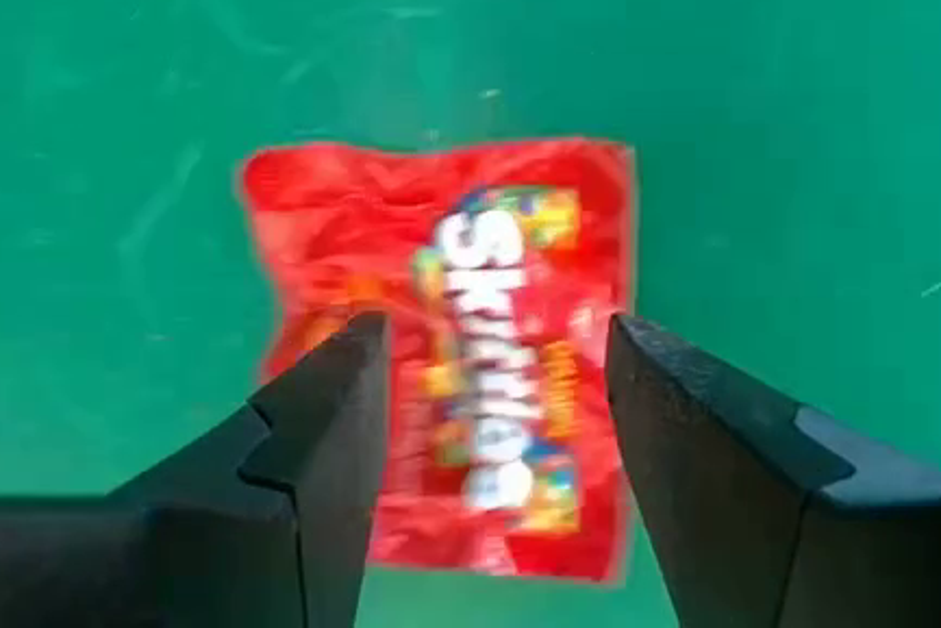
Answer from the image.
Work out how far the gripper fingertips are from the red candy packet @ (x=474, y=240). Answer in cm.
approximately 2.7 cm
